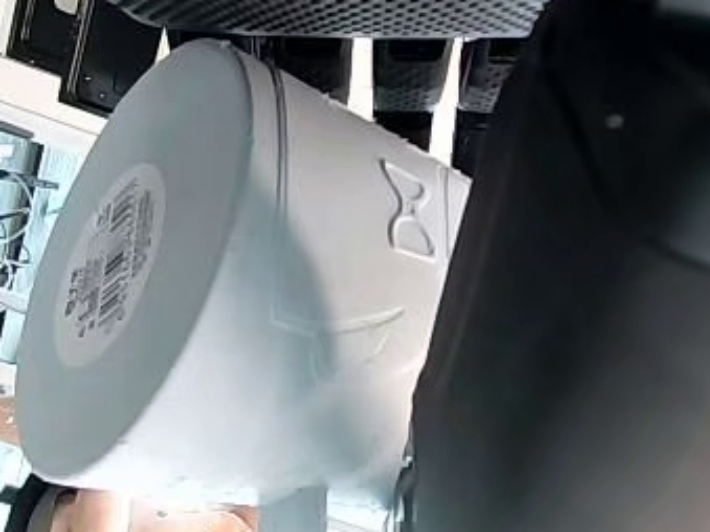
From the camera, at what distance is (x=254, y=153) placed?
0.252 ft

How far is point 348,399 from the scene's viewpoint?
0.085 meters

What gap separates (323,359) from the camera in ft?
0.269

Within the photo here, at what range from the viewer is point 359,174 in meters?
0.088

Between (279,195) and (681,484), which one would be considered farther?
(279,195)

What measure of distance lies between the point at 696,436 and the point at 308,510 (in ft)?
0.185

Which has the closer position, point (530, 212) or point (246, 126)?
point (530, 212)

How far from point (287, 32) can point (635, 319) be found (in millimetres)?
68

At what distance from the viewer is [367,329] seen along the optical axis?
8.4 centimetres

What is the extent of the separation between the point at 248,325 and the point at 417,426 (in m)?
0.024

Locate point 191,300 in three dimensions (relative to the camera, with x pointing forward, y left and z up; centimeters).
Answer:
(7.6, 1.9, -0.4)

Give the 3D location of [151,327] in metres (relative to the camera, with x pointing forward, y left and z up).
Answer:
(0.081, 0.026, -0.008)

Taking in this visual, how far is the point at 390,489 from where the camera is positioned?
0.093m

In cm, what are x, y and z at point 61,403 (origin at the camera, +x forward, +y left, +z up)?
(9.5, 4.3, -2.0)

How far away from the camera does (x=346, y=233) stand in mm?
84

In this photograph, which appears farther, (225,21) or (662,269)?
(225,21)

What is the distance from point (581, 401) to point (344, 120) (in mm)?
55

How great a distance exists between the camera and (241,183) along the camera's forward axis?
0.248 feet

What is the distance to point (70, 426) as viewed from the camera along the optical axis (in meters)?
0.090

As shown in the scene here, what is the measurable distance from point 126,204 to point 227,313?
0.033 meters
